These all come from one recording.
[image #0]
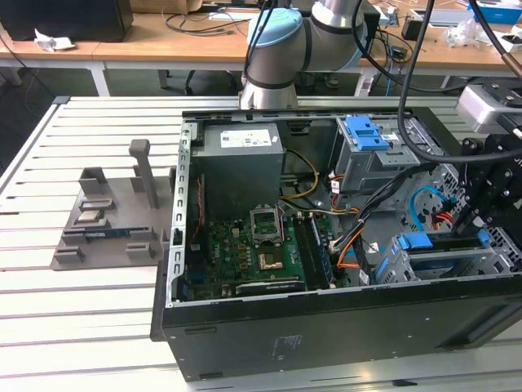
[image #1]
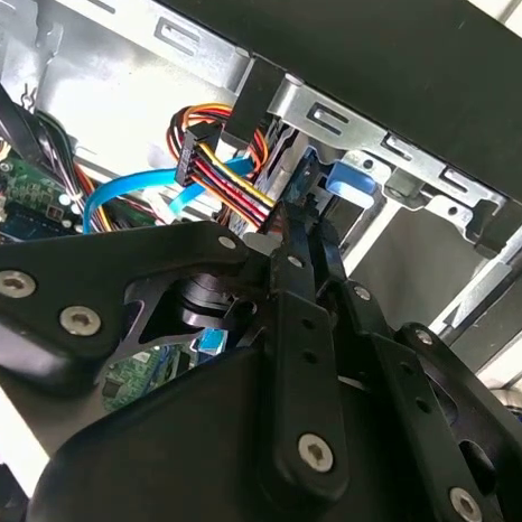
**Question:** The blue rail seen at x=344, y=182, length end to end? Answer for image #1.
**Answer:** 0.016 m.

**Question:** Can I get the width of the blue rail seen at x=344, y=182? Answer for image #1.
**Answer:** 0.010 m.

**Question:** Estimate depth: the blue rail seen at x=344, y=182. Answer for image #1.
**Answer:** 0.147 m.

